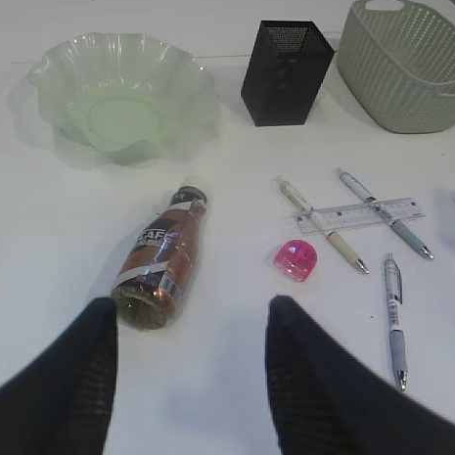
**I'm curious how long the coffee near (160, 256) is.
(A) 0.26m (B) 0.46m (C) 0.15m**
(C)

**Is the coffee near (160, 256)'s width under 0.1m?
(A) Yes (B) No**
(A)

